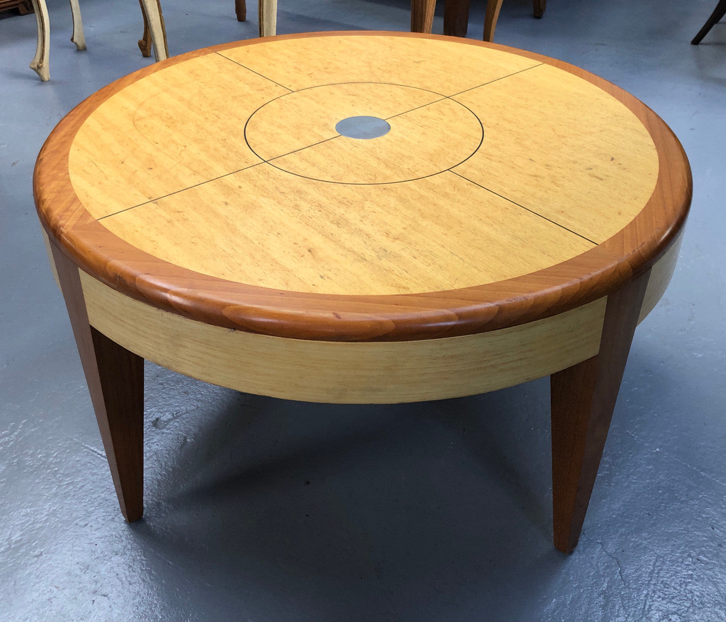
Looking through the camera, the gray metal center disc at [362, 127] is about 153.6 cm away.
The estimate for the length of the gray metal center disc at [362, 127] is 8.0 cm.
